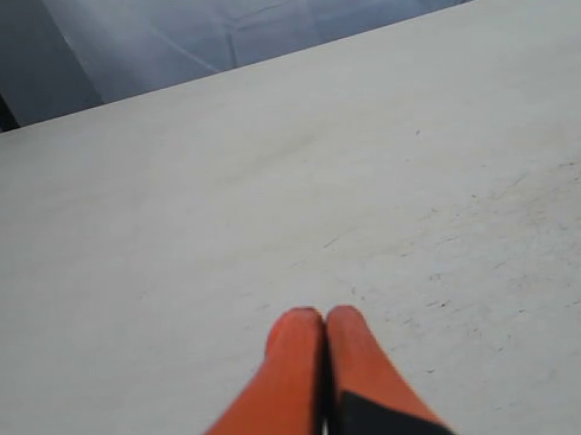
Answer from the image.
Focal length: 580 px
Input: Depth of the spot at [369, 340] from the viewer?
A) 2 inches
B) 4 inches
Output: B)
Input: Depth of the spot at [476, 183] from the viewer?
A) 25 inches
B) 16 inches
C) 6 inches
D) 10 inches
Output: B)
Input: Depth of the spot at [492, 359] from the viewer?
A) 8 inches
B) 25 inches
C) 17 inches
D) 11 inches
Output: D)
